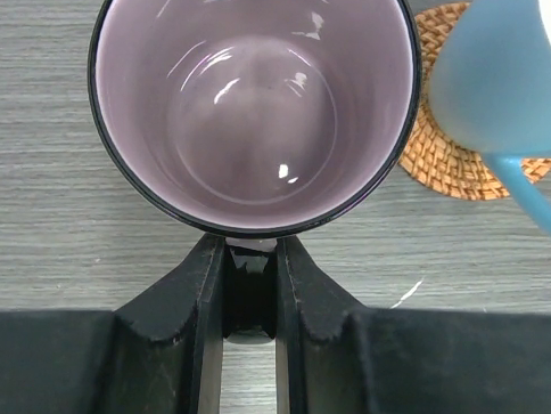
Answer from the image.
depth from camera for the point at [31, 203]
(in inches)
About 8.6 in

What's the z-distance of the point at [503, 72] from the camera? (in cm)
About 15.5 cm

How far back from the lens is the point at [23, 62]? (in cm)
About 22.2 cm

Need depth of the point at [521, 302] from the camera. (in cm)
About 23.7 cm

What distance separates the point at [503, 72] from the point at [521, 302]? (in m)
About 0.135 m

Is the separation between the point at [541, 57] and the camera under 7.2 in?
Yes

